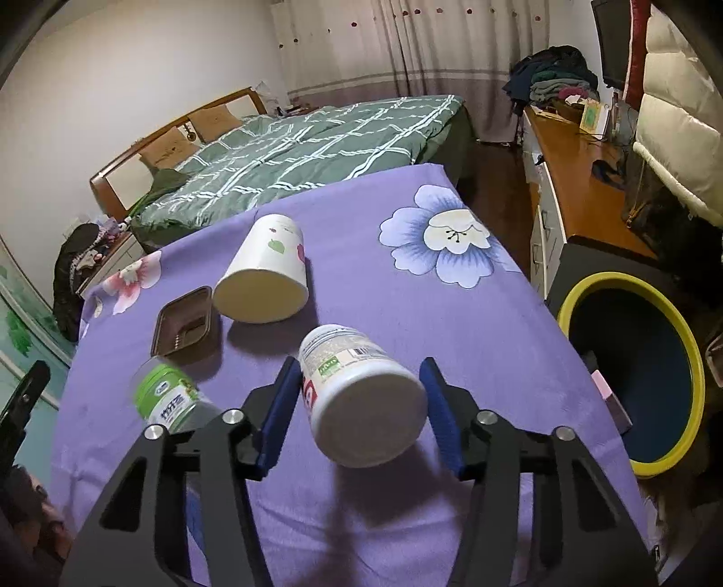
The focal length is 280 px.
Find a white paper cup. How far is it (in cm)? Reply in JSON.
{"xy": [267, 275], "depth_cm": 19.1}
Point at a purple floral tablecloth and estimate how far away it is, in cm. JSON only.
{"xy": [406, 288], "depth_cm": 21.9}
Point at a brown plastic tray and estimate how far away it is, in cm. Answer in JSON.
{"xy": [182, 327], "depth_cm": 24.3}
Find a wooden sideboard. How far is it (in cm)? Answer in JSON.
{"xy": [574, 180], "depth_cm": 60.7}
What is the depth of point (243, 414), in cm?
7.1
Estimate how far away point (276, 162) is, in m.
1.113
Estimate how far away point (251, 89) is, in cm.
227.5
